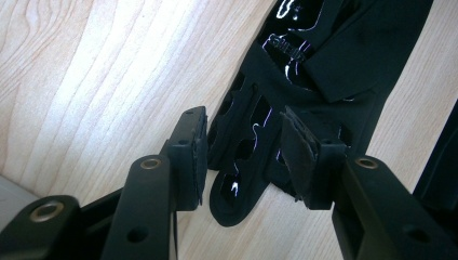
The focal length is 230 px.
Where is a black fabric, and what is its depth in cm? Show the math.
Position in the image: (323, 66)
Opposite edges: (239, 72), (371, 134)
Size in the image = sqrt((371 - 239)^2 + (134 - 72)^2) = 146 px
Actual size ≈ 9.4 cm
Distance from the camera = focal length * actual size / size in the image = 230 * 9.4 / 146 = 14.8 cm
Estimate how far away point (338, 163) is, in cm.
7.6
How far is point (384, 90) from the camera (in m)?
0.153
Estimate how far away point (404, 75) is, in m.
0.167
